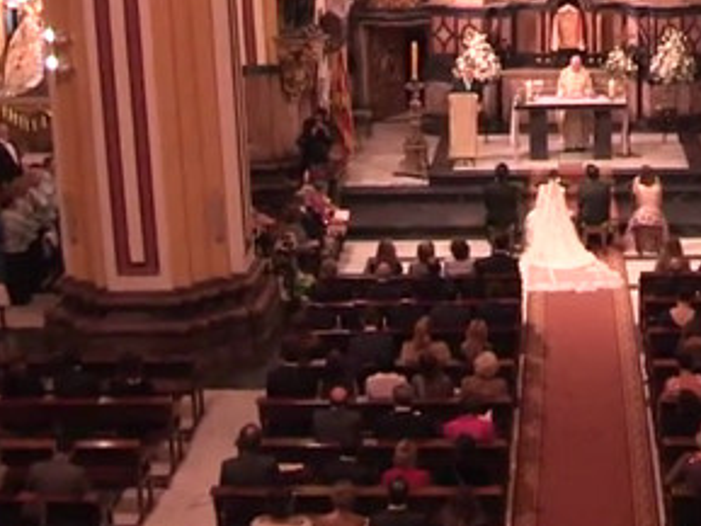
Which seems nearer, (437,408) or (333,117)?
(437,408)

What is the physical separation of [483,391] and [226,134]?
13.4ft

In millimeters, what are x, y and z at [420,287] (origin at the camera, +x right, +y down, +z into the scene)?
(671, 231, 15766)

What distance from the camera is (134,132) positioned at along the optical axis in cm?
1507

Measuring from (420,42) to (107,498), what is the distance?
649 inches

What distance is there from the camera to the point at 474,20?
26893 mm

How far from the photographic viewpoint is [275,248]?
17.7 m

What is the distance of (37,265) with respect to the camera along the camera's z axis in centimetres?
1860

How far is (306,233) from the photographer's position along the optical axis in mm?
18768

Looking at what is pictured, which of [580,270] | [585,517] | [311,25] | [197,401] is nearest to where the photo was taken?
[585,517]

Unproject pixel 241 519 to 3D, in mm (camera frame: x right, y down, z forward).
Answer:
(-695, 1667, 10956)

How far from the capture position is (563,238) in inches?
731

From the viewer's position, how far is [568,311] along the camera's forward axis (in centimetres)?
1718

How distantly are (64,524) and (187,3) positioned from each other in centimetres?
540

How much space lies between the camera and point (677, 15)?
26184 mm

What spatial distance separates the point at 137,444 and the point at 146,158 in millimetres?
3387

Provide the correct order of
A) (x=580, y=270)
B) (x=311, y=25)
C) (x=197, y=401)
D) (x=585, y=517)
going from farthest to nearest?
(x=311, y=25)
(x=580, y=270)
(x=197, y=401)
(x=585, y=517)

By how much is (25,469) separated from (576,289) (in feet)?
24.4

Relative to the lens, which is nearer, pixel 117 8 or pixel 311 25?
pixel 117 8

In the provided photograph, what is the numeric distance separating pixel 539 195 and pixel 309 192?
107 inches

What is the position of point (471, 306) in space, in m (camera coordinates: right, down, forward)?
(1.10, 0.40, 14.99)

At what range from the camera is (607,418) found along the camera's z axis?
14.0 m

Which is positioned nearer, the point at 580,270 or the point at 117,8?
the point at 117,8
